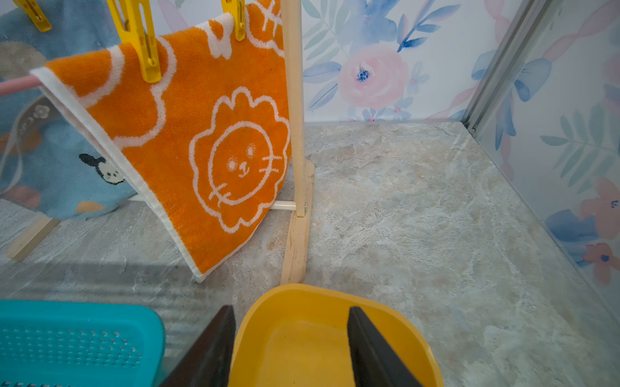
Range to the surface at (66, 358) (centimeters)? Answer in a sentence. Looking through the camera, the surface at (66, 358) is about 23 centimeters away.
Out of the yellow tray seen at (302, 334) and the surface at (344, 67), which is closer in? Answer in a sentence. Between the yellow tray seen at (302, 334) and the surface at (344, 67), the one closer to the camera is the yellow tray seen at (302, 334).
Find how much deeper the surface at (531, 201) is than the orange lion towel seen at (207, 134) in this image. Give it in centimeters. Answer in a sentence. The extra depth of the surface at (531, 201) over the orange lion towel seen at (207, 134) is 15 centimeters.
